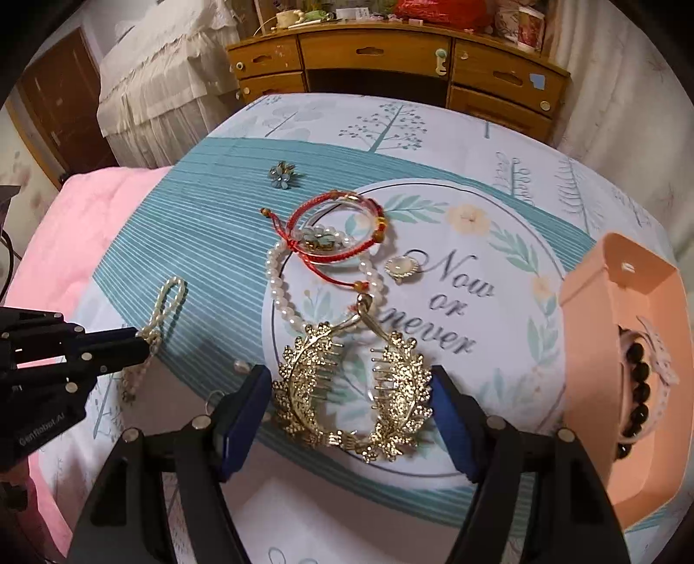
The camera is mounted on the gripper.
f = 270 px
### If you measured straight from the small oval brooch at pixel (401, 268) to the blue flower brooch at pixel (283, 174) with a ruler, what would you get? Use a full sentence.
The distance separating the small oval brooch at pixel (401, 268) and the blue flower brooch at pixel (283, 174) is roughly 4.8 in.

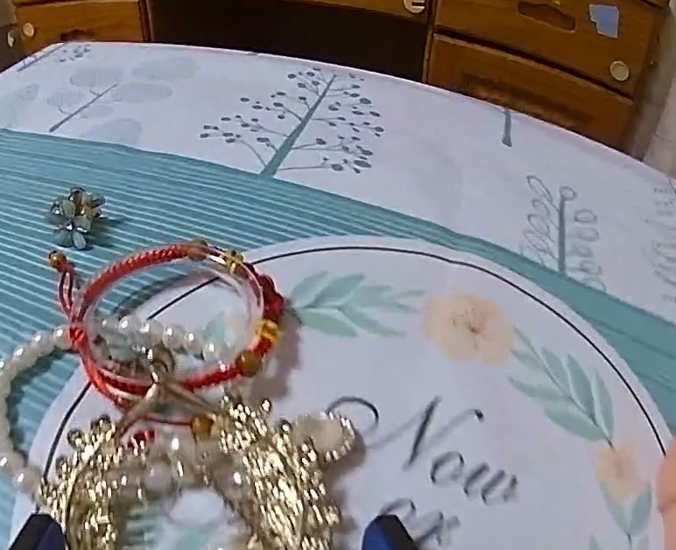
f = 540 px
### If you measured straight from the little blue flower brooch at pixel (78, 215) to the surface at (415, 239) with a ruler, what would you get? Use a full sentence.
The distance separating the little blue flower brooch at pixel (78, 215) and the surface at (415, 239) is roughly 5.0 in.

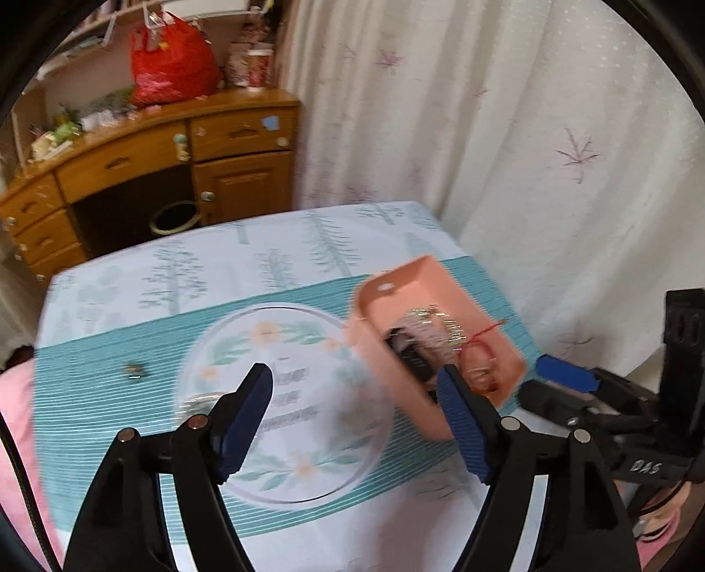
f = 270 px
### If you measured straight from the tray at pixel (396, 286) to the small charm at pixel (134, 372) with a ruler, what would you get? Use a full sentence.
The distance separating the tray at pixel (396, 286) and the small charm at pixel (134, 372) is roughly 12.2 in.

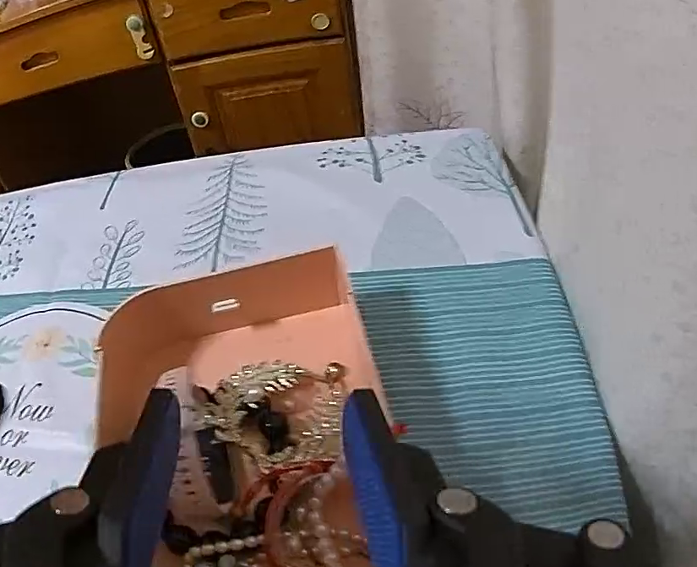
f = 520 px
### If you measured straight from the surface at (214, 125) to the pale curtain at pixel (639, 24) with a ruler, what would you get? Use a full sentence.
The distance separating the surface at (214, 125) and the pale curtain at pixel (639, 24) is roughly 35.9 in.

